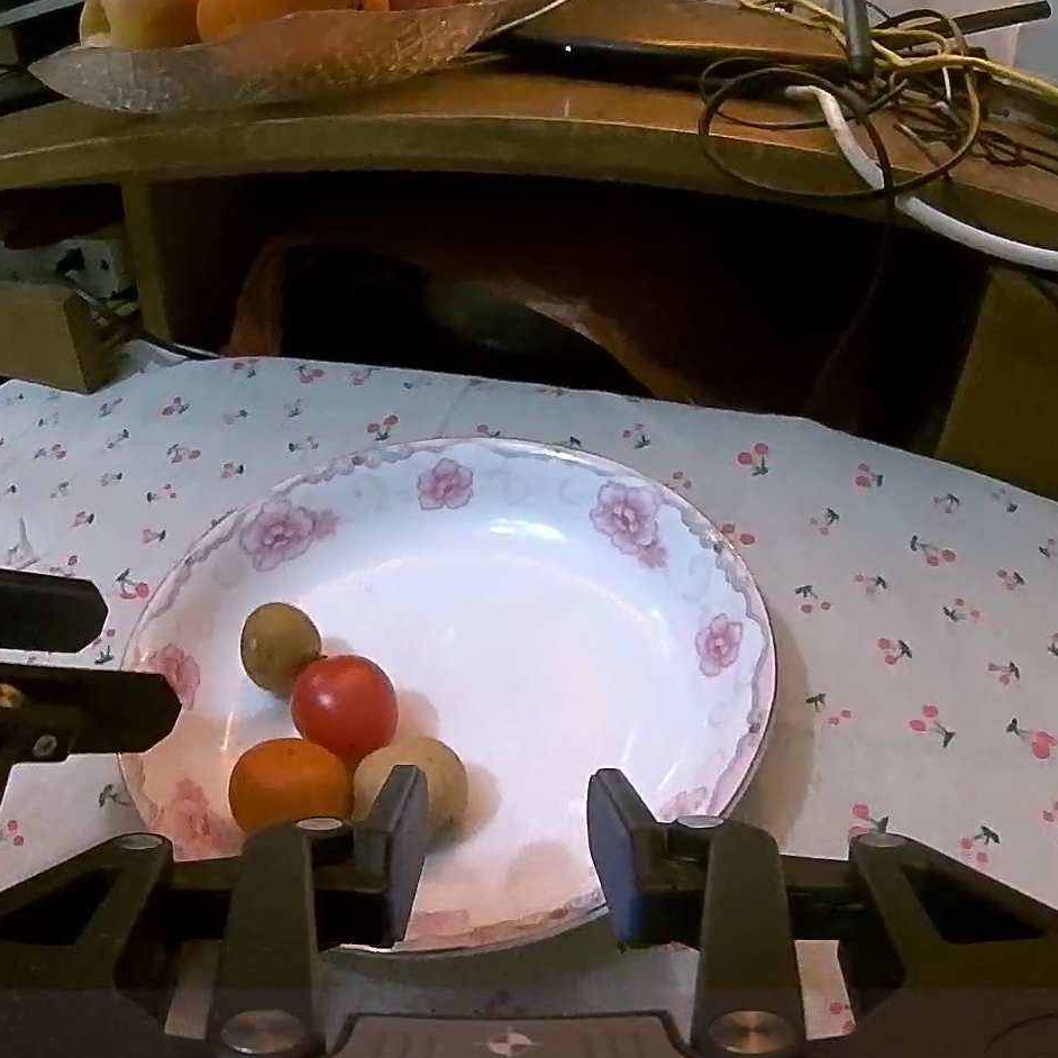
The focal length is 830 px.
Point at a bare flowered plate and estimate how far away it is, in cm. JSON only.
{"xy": [554, 612], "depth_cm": 26.3}
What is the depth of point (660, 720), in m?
0.23
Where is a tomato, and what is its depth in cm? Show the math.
Location: (341, 699)
Opposite edges: (300, 732), (389, 679)
Span in the image = √((389 − 300)² + (732 − 679)²) = 104 px
Physical span ≈ 2.8 cm
Depth = focal length × physical span / span in the image = 830 × 2.8 / 104 = 22.3 cm
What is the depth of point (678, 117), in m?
0.29
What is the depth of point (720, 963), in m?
0.07
